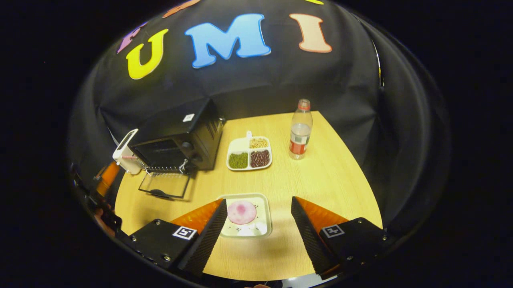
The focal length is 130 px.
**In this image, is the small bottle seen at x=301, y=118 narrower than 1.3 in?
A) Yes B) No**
B)

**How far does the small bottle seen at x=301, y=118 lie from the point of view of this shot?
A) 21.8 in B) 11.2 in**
B)

